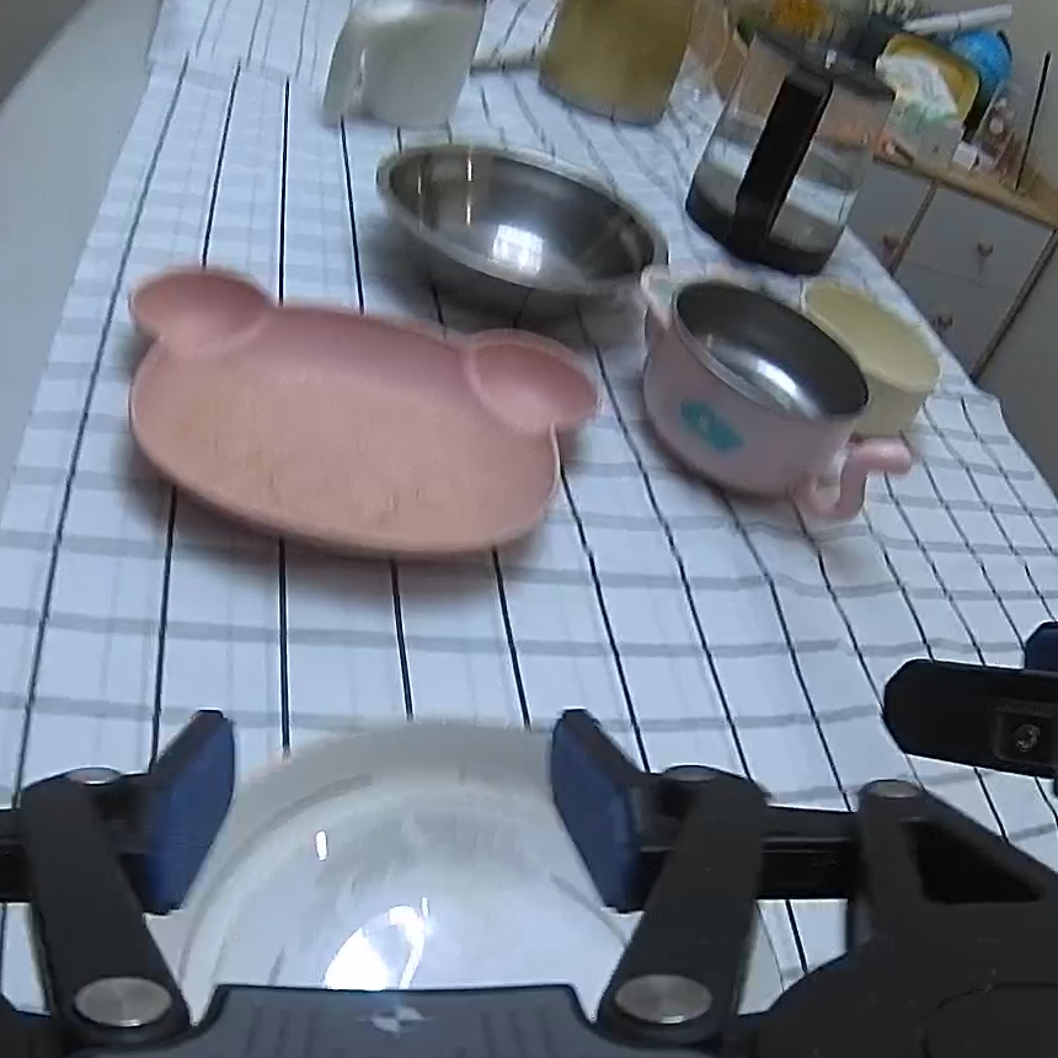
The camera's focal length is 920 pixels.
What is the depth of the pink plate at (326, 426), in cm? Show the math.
True span ≈ 19.8 cm
Opposite edges: (135, 381), (559, 467)
Span in the image = sqrt((559 - 135)^2 + (467 - 381)^2) = 433 px
Depth = focal length * true span / span in the image = 920 * 19.8 / 433 = 42.1 cm
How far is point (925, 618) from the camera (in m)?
0.441
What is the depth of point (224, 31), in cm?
77.1
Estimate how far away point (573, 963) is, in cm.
27.2
